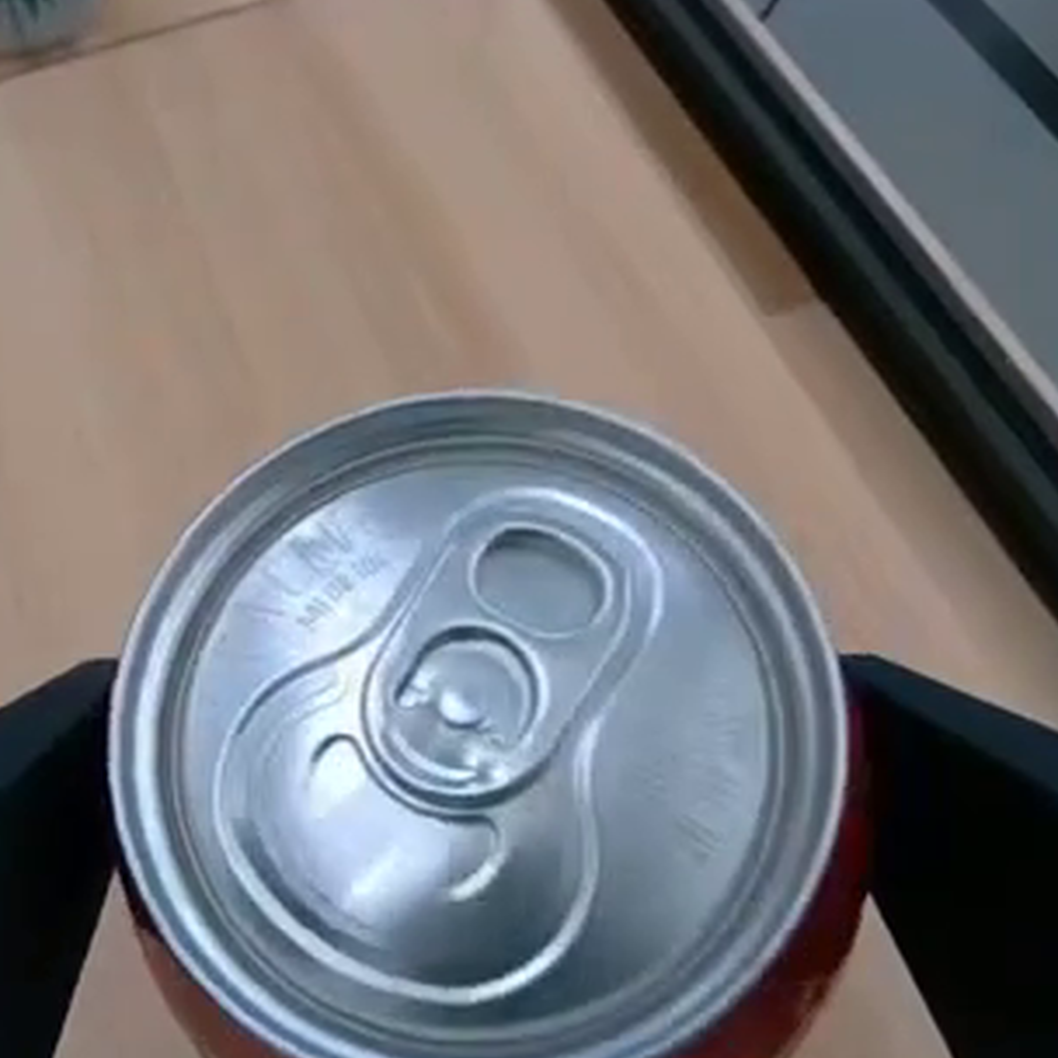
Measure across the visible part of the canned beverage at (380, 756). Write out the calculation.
Actual size ≈ 5.4 cm
Edges: (113, 756), (854, 756)
Size in the image = 854 - 113 = 741 px
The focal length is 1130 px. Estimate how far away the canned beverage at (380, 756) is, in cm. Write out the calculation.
Distance = focal length · actual size / size in the image = 1130 · 5.4 / 741 = 8.2 cm
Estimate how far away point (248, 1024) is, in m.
0.074
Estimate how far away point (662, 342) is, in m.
0.247
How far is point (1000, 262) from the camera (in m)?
1.385
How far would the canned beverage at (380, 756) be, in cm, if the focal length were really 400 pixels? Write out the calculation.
Distance = focal length · actual size / size in the image = 400 · 5.4 / 741 = 2.9 cm
